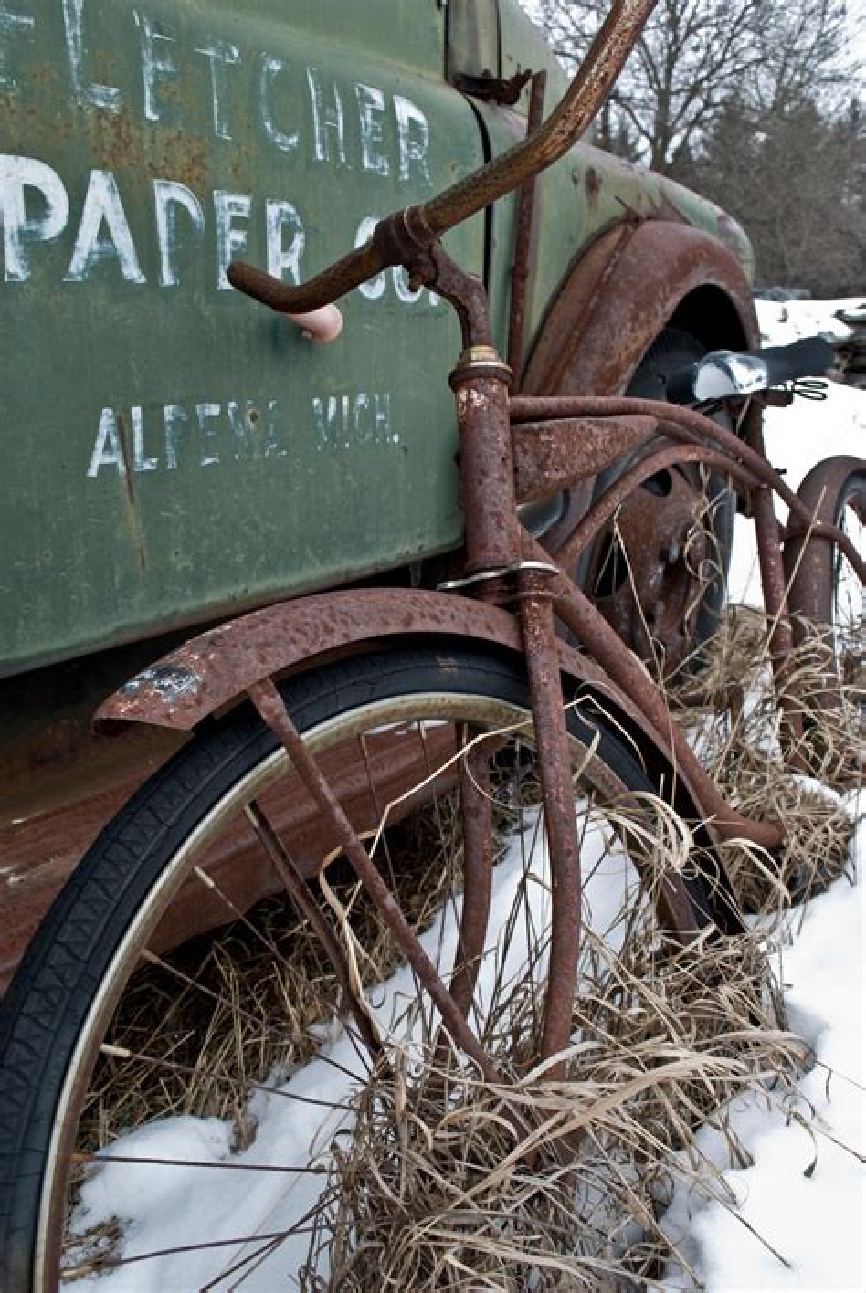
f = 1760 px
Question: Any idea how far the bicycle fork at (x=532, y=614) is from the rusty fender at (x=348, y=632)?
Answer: 0.17 metres

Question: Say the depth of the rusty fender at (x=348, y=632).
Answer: 1.32 metres

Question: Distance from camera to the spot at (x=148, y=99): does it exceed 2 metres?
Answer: no

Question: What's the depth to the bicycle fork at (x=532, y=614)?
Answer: 1.41 metres

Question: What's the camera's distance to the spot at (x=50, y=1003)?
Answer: 1.19 metres

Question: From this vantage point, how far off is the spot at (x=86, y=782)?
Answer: 1.56 metres

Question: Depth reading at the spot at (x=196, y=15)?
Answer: 1.43 metres

